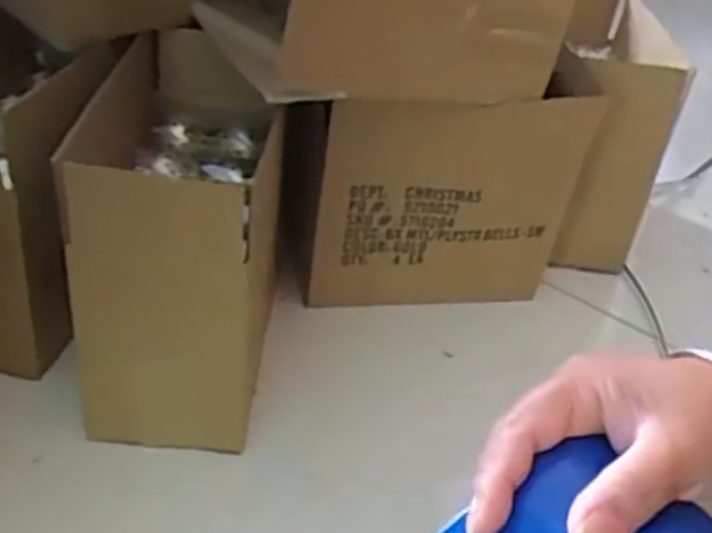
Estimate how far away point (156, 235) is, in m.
0.60
